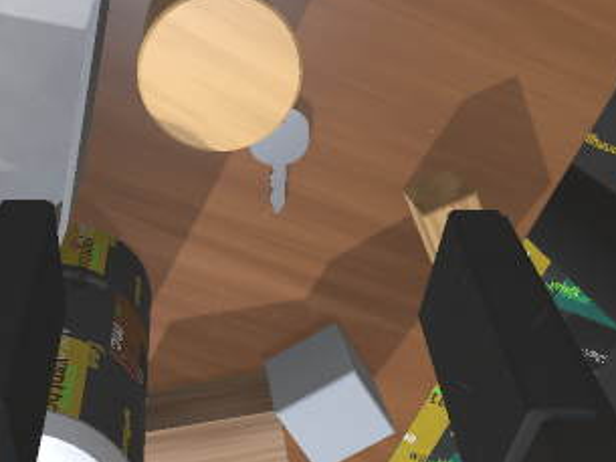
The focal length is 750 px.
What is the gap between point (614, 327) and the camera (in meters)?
1.268

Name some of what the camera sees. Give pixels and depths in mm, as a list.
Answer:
- block (328, 398): 304 mm
- can (87, 426): 193 mm
- cylinder (217, 59): 197 mm
- key (283, 152): 292 mm

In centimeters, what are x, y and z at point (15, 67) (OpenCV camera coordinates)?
(-10.8, -6.0, 25.9)

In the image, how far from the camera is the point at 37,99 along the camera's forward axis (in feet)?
0.873

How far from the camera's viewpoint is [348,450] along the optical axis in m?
0.317

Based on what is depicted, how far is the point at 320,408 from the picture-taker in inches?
12.03

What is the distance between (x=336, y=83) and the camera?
28.7 centimetres

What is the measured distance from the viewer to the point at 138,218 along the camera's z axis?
0.973 feet

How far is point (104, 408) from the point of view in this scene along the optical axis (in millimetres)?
204

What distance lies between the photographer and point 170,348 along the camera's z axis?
0.325 metres
